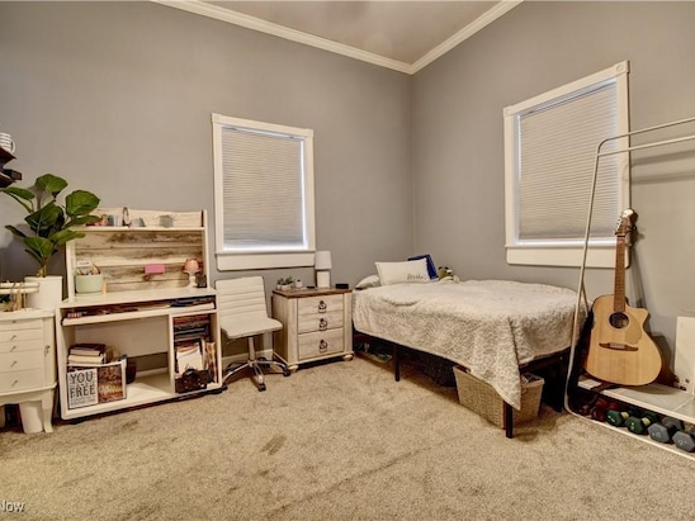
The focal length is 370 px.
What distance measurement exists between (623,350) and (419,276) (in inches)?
72.3

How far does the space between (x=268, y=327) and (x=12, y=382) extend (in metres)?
1.48

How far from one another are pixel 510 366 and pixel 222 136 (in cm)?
301

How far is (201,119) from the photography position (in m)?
3.28

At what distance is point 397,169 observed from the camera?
435 centimetres

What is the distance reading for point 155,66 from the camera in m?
3.11

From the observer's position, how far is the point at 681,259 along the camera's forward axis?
220cm

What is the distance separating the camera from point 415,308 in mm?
2647

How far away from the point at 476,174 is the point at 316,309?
2.09m

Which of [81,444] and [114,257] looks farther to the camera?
[114,257]

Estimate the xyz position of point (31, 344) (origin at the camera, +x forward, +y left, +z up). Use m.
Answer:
(2.18, 1.81, -0.48)

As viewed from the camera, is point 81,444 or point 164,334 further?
point 164,334

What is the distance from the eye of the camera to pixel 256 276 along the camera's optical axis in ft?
11.3

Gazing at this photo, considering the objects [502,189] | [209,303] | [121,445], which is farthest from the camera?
[502,189]

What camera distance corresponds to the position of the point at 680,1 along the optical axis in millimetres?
2177

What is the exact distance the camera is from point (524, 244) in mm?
3212

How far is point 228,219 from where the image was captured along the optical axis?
342cm

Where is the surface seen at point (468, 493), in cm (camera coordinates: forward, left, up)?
(155, -53, -101)

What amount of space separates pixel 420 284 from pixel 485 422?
4.91 feet

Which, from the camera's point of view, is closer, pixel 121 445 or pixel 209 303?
pixel 121 445

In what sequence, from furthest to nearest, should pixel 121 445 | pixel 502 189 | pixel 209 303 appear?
pixel 502 189, pixel 209 303, pixel 121 445

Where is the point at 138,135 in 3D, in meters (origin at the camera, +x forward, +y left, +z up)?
(3.05, 1.69, 1.02)

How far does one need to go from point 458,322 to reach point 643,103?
6.34ft
